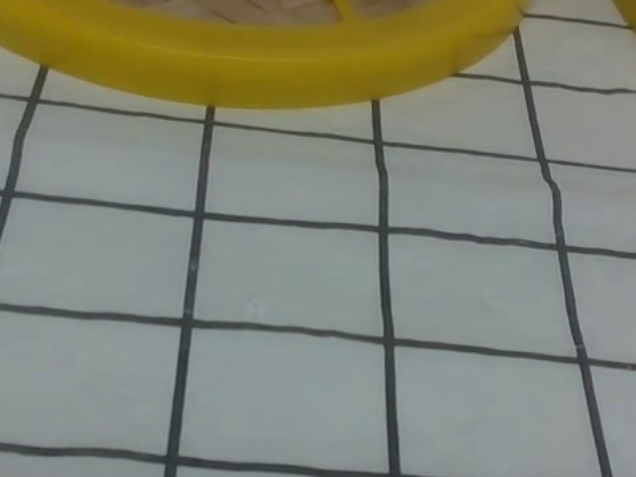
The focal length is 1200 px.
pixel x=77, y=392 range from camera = 0.257 m
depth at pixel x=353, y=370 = 0.274 m
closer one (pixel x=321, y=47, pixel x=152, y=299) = pixel x=152, y=299
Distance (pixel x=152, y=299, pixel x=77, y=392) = 0.033 m
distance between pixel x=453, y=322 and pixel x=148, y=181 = 0.088 m
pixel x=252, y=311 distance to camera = 0.284 m
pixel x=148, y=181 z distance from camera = 0.313 m
